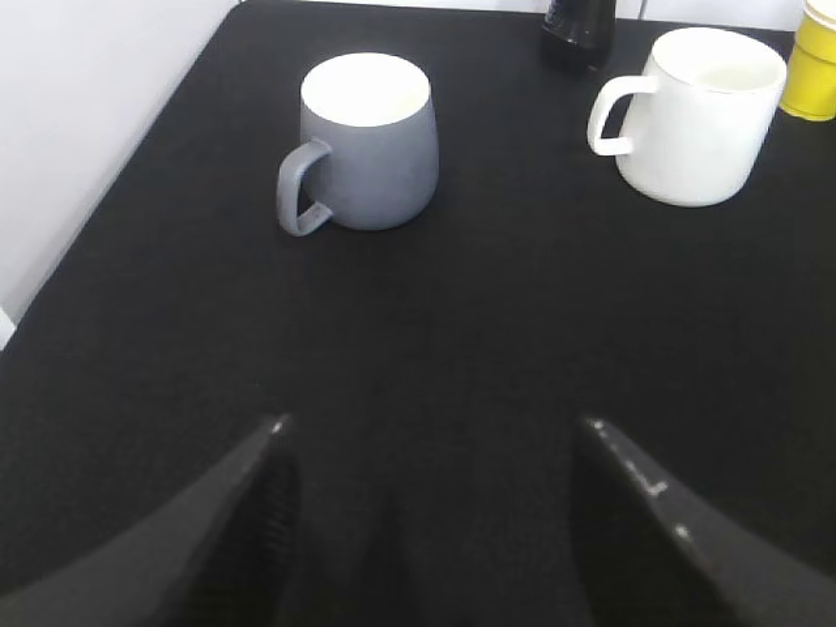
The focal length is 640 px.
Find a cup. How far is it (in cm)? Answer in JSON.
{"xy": [700, 111], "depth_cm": 40.5}
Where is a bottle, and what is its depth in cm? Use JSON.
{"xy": [579, 26], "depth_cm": 53.5}
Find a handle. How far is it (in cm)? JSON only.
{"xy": [308, 153], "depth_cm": 36.9}
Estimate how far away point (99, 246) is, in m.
0.401
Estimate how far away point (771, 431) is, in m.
0.320
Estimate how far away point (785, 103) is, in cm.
52.7
